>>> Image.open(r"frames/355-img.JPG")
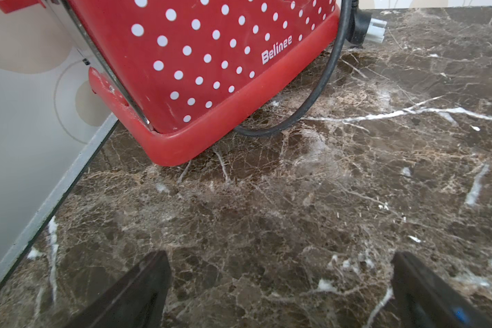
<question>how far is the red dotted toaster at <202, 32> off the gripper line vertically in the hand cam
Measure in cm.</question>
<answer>Up: 7.3 centimetres</answer>
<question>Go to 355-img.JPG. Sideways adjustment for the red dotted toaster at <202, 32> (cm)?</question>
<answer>Left: 5.2 centimetres</answer>
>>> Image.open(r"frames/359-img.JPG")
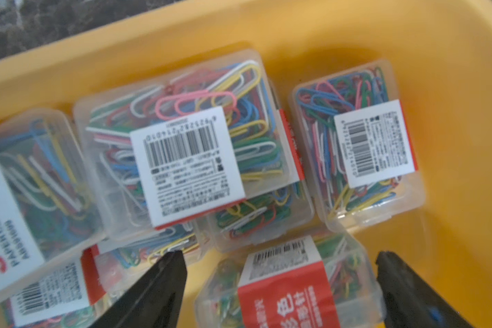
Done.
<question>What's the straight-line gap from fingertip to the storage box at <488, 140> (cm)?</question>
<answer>9.1 centimetres</answer>
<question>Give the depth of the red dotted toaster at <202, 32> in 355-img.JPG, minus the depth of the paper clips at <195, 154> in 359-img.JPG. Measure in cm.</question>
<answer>7.9 centimetres</answer>
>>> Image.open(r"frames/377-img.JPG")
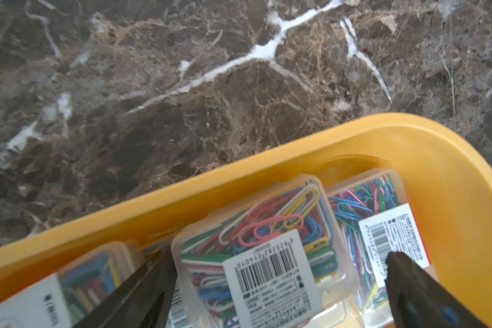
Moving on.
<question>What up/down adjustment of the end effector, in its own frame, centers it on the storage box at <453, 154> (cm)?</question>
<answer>Up: 3.4 centimetres</answer>
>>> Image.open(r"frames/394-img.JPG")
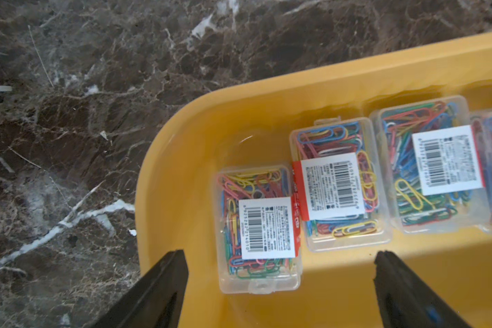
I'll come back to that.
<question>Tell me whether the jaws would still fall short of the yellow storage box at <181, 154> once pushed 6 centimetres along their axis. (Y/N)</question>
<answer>N</answer>
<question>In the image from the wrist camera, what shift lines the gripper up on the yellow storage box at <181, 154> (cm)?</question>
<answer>Left: 5.0 centimetres and up: 2.5 centimetres</answer>
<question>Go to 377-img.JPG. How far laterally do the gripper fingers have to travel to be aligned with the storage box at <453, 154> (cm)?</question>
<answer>Right: 7.6 centimetres</answer>
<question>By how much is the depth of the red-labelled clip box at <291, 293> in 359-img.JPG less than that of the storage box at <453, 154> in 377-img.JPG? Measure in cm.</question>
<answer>3.3 centimetres</answer>
